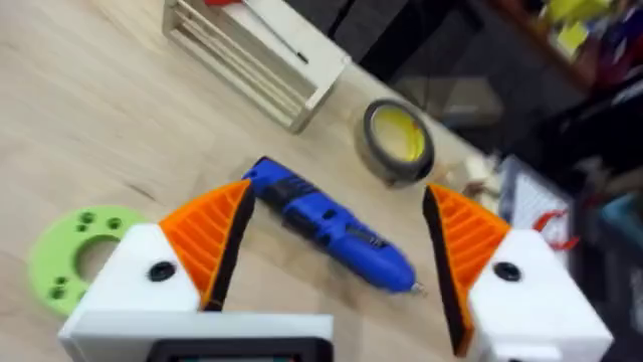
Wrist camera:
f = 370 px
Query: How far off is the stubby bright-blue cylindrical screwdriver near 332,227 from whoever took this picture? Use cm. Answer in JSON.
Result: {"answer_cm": 35.5}
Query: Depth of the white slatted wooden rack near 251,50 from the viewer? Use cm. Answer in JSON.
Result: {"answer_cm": 40.2}
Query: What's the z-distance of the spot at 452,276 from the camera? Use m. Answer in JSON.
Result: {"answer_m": 0.139}
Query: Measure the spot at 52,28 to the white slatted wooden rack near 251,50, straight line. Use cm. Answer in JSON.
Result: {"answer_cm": 18.8}
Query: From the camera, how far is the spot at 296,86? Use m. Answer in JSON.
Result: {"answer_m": 0.410}
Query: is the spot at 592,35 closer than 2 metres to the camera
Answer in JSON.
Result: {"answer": true}
